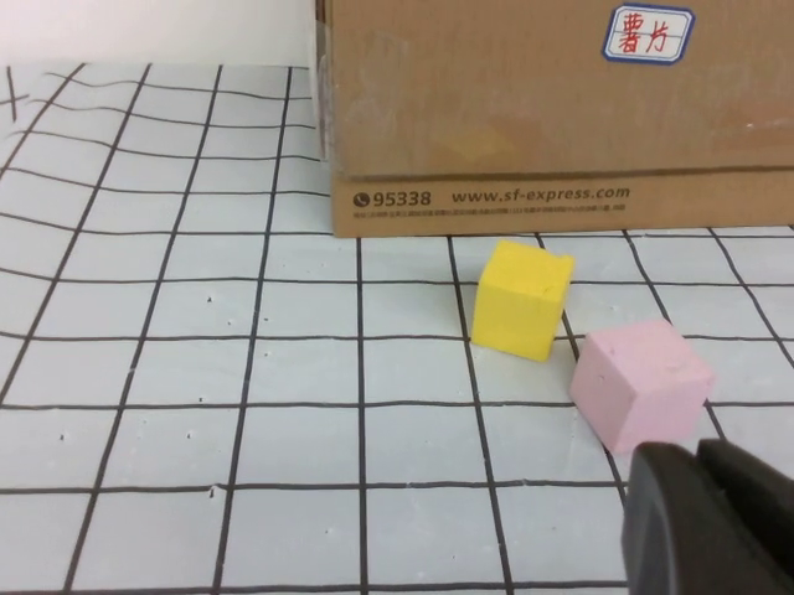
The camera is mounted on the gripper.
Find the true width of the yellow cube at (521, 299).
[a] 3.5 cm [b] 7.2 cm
[a]
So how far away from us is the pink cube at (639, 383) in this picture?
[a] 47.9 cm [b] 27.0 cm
[b]
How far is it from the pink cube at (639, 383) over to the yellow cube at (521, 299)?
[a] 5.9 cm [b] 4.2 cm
[a]
